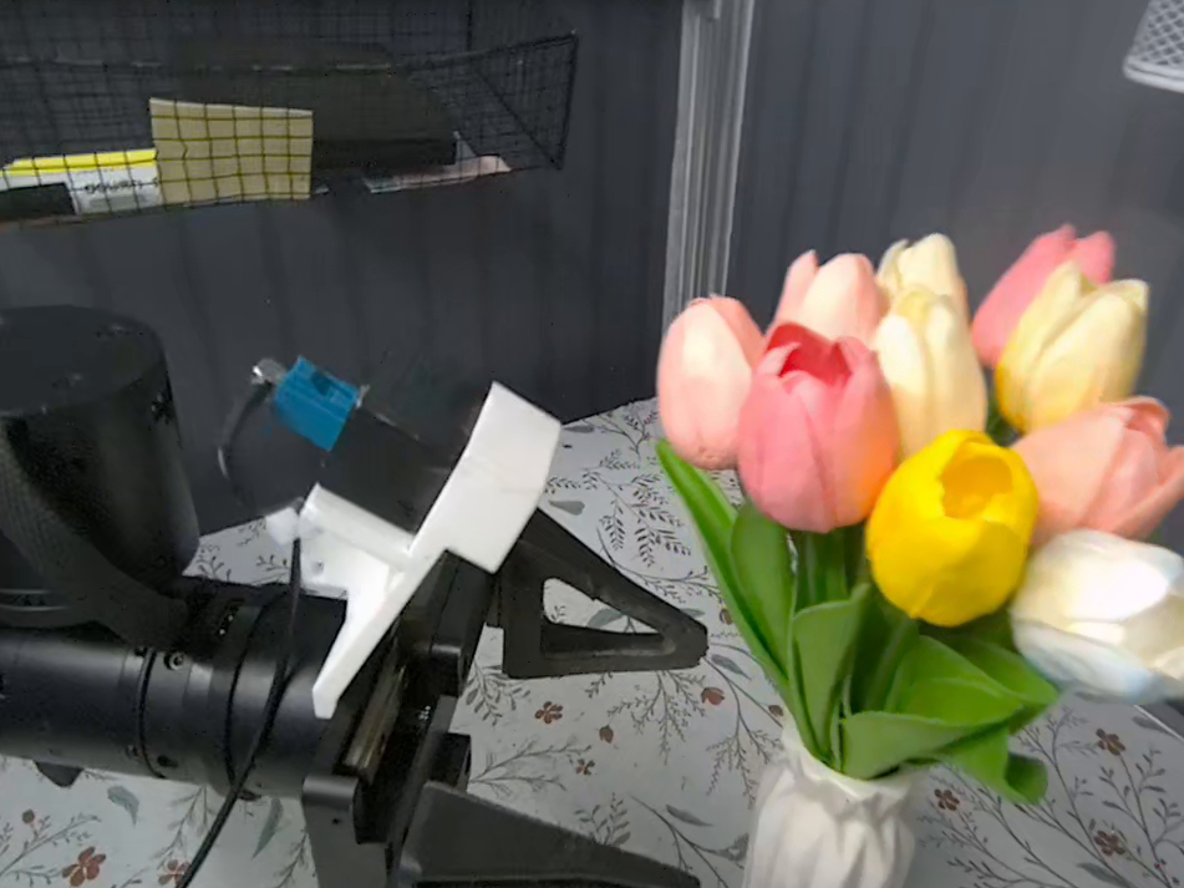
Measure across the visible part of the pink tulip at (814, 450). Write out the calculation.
Actual span ≈ 4.1 cm
Opposite edges: (794, 528), (844, 339)
Span in pixels = √((844 - 794)² + (528 - 339)²) = 196 px
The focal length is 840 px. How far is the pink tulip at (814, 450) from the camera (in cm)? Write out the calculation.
Depth = focal length × actual span / span in pixels = 840 × 4.1 / 196 = 17.6 cm
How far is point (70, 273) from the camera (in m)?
0.55
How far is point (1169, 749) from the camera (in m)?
0.53
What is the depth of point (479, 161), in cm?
52.3
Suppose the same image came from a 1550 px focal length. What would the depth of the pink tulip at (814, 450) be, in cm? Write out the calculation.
Depth = focal length × actual span / span in pixels = 1550 × 4.1 / 196 = 32.4 cm
